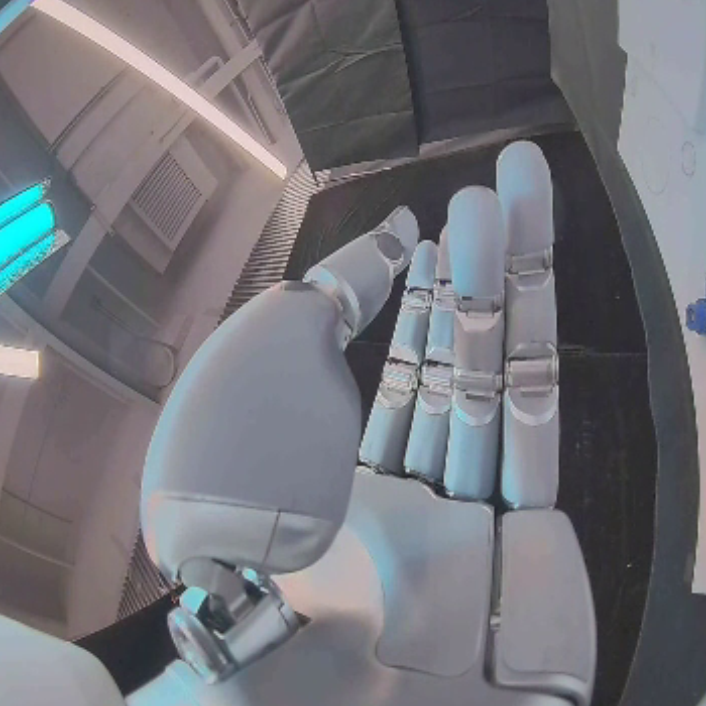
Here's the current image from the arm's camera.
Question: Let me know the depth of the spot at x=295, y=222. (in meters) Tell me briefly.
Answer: The spot at x=295, y=222 sits about 1.23 m away.

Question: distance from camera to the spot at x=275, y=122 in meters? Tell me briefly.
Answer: About 1.92 m.

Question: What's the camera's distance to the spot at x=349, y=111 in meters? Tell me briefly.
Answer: Around 0.97 m.

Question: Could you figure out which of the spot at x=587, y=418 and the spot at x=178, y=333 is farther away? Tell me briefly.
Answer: Looks like the spot at x=178, y=333.

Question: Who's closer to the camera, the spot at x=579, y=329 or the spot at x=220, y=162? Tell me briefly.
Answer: I'd say the spot at x=579, y=329.

